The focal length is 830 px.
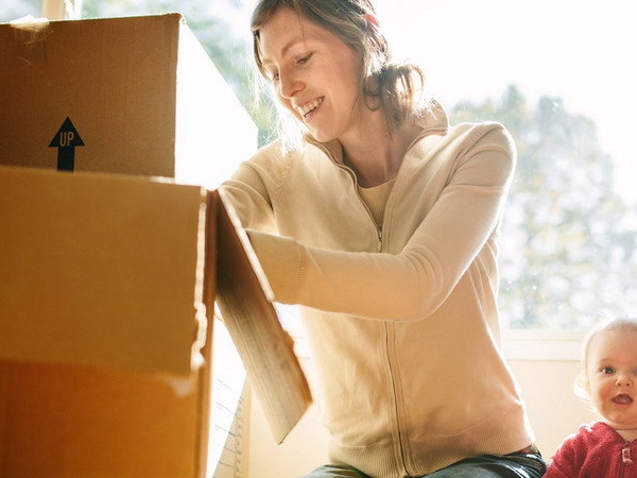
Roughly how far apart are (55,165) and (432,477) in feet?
2.16

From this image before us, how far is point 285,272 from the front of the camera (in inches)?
34.3

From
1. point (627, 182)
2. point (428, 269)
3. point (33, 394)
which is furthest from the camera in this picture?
point (627, 182)

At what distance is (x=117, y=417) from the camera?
0.78 metres

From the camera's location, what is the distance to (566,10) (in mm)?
2045

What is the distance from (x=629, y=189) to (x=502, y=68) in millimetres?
432

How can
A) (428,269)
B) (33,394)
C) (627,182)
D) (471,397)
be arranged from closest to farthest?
(33,394) < (428,269) < (471,397) < (627,182)

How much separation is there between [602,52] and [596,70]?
0.05 m

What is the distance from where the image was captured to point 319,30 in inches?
50.7

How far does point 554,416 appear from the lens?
1783mm

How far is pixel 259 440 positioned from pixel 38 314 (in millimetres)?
1298

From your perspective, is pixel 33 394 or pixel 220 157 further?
pixel 220 157

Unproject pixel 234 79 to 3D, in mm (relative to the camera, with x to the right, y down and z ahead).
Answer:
(-211, -403, 2142)

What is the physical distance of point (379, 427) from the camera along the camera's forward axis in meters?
1.27

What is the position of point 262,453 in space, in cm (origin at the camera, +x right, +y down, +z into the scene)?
(-12, 48, 189)

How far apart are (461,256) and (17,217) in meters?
0.59

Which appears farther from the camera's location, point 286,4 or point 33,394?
point 286,4

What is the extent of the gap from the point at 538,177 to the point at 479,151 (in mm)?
796

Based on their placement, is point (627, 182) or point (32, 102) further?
point (627, 182)

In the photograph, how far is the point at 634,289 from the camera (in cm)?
192

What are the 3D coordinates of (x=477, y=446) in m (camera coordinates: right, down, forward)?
(0.24, 0.31, 1.24)

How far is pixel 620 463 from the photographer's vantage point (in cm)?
138

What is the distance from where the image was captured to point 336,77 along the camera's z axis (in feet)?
4.31
